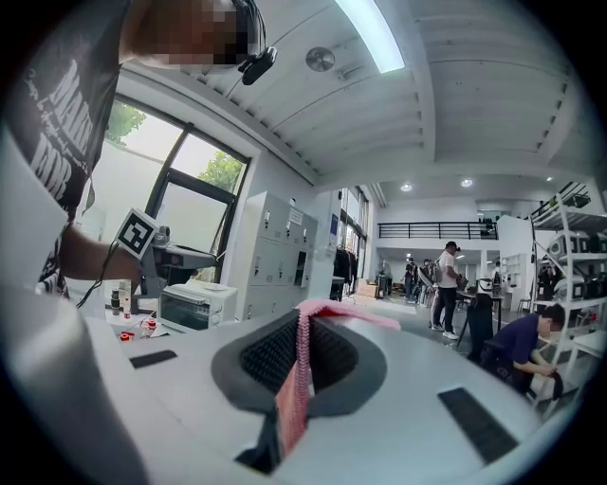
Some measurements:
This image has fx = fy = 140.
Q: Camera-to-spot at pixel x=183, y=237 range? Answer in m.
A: Somewhere near 1.34 metres.
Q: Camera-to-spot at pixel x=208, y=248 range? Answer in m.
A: Somewhere near 1.58 metres.
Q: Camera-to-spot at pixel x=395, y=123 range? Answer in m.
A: Somewhere near 1.19 metres.
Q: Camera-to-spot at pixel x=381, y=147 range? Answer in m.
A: Somewhere near 1.61 metres.
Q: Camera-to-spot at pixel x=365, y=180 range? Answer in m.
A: Somewhere near 2.00 metres.
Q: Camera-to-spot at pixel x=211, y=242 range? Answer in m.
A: Somewhere near 1.62 metres.
